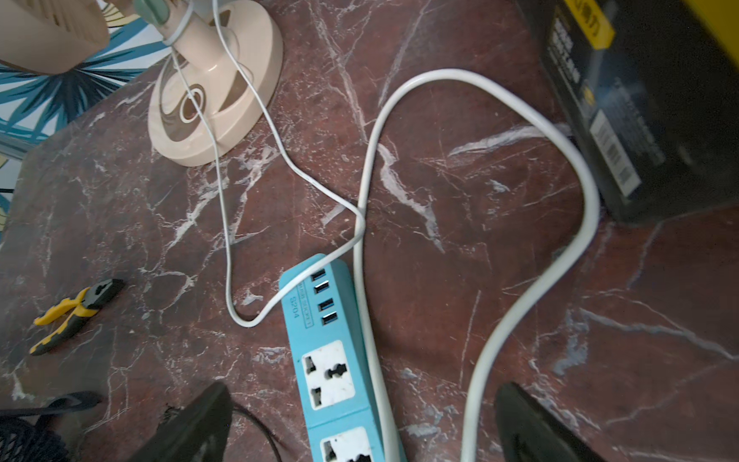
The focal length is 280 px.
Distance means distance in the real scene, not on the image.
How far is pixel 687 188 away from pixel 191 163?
0.42 m

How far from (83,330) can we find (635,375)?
0.56 m

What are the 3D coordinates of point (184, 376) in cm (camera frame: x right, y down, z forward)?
(-18.4, 13.5, 27.6)

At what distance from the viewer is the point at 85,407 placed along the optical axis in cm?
30.2

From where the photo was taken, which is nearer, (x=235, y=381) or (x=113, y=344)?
(x=235, y=381)

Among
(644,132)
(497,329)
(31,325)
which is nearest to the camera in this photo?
(644,132)

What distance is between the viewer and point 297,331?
207 mm

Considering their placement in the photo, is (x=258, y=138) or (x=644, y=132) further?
(x=258, y=138)

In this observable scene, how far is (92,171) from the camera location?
18.13 inches

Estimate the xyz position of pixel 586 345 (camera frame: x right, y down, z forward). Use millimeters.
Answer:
(126, 62, 169)

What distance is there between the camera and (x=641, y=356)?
0.16m

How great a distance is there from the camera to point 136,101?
46.2 centimetres

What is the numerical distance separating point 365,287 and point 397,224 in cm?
5.4

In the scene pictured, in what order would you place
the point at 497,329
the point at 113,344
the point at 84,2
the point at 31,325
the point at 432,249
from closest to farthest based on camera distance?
the point at 497,329 → the point at 432,249 → the point at 84,2 → the point at 113,344 → the point at 31,325

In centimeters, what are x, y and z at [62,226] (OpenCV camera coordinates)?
(-50.8, -0.6, 45.3)

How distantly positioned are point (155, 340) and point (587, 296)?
0.40m

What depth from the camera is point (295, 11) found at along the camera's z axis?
354mm

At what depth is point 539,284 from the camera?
0.555 feet

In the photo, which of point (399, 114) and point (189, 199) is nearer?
point (399, 114)

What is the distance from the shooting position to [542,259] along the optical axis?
188 millimetres

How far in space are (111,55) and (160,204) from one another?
12.82 inches

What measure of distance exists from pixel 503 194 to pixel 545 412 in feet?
0.51

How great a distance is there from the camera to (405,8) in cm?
28.6
